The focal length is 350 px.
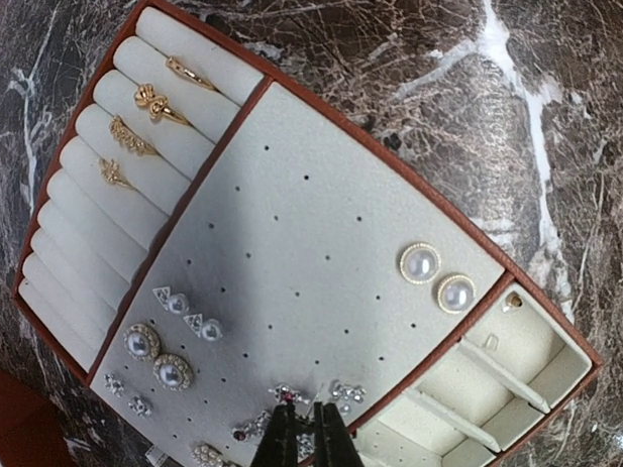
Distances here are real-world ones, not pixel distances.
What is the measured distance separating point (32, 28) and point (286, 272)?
0.195m

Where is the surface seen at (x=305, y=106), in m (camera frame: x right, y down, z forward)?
(-0.002, -0.035, 0.092)

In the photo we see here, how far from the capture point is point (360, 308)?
9.9cm

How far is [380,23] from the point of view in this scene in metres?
0.105

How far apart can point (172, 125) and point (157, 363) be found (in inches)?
3.25

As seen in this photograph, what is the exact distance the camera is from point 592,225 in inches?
4.09

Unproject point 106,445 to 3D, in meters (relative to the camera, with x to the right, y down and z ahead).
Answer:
(-0.129, 0.135, 0.164)

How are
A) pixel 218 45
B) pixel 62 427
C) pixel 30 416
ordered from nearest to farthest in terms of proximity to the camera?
pixel 218 45 → pixel 30 416 → pixel 62 427

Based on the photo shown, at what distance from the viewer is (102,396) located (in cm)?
12.3

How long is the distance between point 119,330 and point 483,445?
152 millimetres

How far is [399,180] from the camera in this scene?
9.1 cm

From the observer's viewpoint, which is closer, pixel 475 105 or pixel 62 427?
pixel 475 105

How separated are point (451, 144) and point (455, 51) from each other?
0.034m

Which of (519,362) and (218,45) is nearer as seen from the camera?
(218,45)

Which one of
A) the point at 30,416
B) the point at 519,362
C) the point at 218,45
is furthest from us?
the point at 30,416

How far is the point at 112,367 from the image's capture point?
0.119 meters

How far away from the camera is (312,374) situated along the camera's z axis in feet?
0.343

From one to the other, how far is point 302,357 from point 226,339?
25 millimetres

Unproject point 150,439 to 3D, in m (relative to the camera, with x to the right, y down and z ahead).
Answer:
(-0.070, 0.091, 0.123)

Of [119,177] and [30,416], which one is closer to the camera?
[119,177]

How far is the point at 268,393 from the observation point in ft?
0.356

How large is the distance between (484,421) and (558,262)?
73 mm

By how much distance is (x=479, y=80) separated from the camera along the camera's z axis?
103 millimetres
